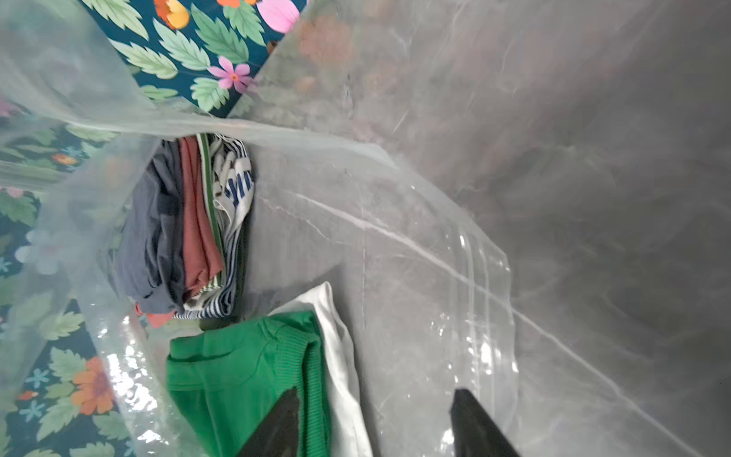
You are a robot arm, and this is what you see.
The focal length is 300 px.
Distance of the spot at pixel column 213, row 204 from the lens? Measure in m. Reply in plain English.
The range from the camera to the spot at pixel column 213, row 204 is 0.325m.
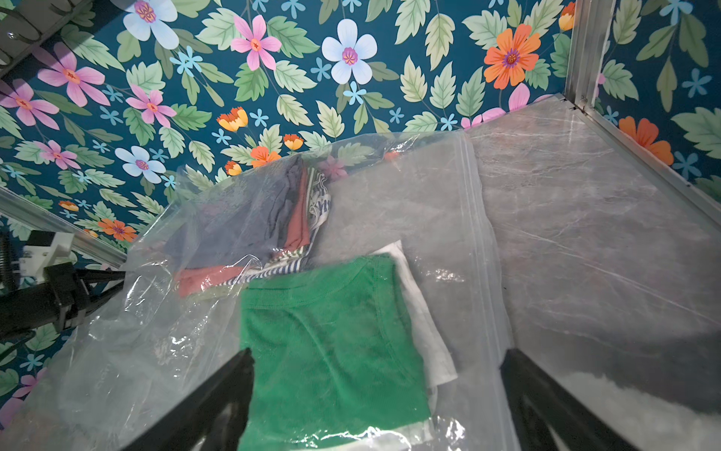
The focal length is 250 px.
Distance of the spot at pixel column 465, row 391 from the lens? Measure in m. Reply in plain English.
The range from the camera to the spot at pixel column 465, row 391 is 0.232m.
